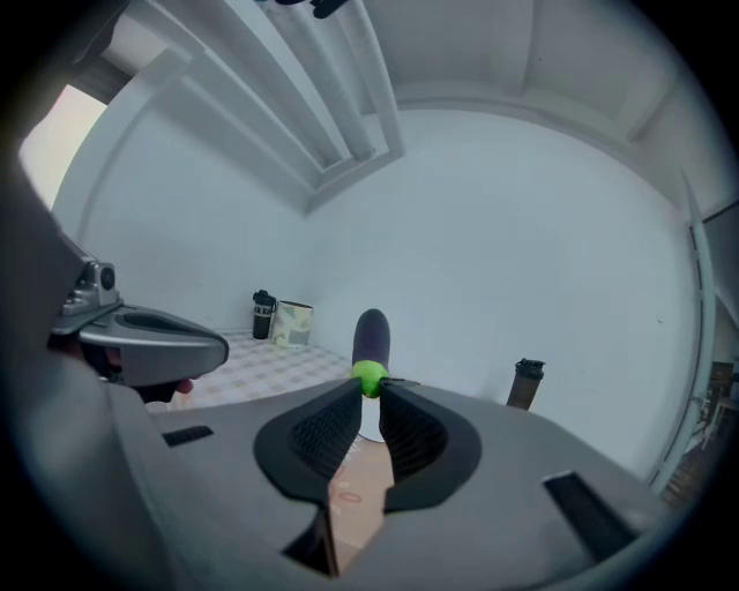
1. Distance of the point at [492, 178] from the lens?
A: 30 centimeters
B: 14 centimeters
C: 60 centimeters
C
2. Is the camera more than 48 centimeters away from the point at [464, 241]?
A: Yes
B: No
A
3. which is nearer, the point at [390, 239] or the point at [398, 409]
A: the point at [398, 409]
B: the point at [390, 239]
A
